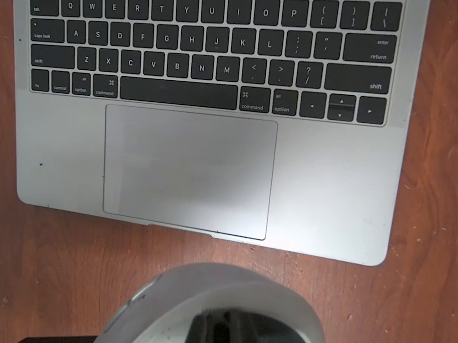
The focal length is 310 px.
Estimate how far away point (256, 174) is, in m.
0.232
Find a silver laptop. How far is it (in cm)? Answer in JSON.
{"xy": [189, 168], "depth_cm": 24.1}
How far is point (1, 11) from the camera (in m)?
0.257
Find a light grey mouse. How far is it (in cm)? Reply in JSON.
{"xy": [273, 292], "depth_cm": 10.6}
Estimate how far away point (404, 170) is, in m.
0.218
